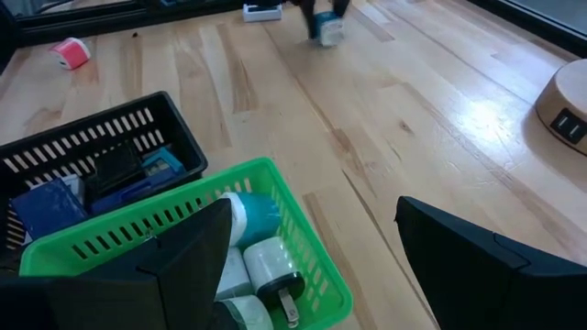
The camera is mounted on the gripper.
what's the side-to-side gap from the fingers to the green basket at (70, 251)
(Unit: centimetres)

14.5 cm to the left, more or less.

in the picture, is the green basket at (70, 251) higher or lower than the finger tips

The green basket at (70, 251) is lower in the picture.

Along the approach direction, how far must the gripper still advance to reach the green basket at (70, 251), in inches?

It's 2.1 in.

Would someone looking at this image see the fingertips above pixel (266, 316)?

Yes.

